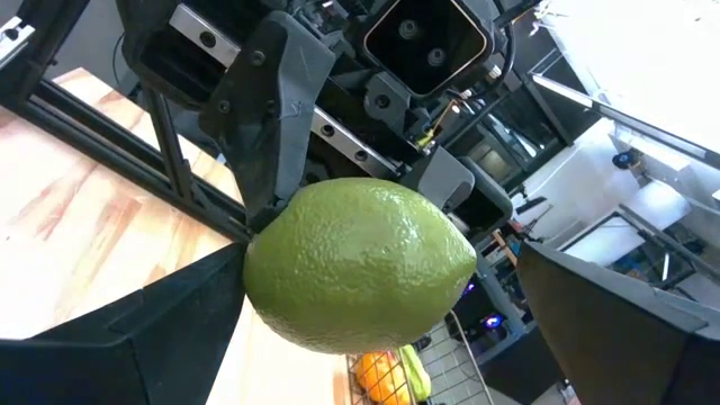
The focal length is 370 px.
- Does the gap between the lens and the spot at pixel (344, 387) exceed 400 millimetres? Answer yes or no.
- yes
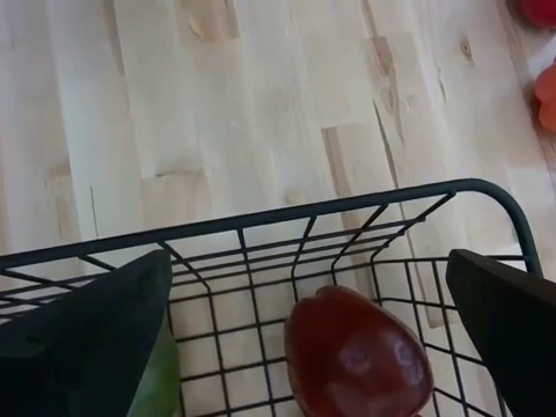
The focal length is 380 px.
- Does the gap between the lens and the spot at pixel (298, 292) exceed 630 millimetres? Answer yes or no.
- no
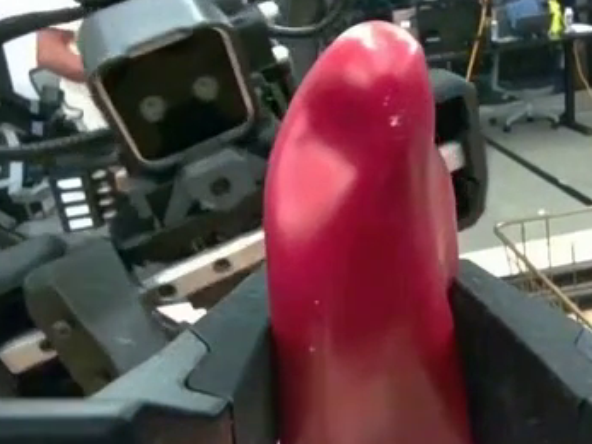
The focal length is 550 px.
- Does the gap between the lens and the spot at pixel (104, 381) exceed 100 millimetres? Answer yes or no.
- yes
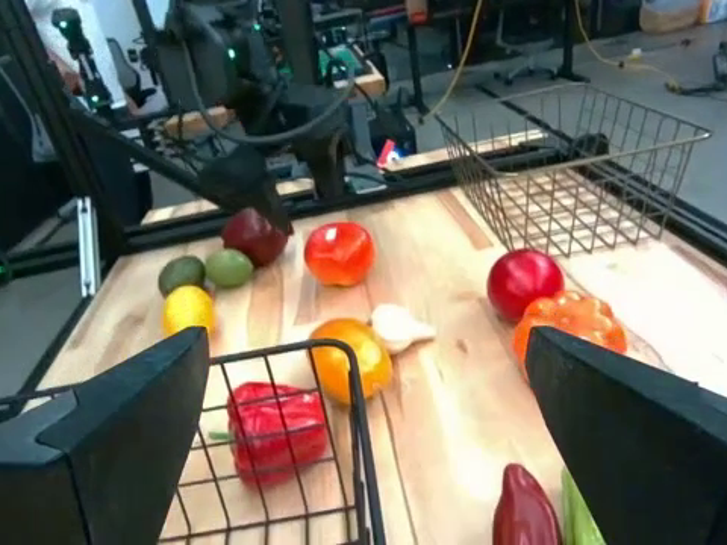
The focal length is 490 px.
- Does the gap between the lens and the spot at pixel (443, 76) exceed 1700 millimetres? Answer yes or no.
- yes
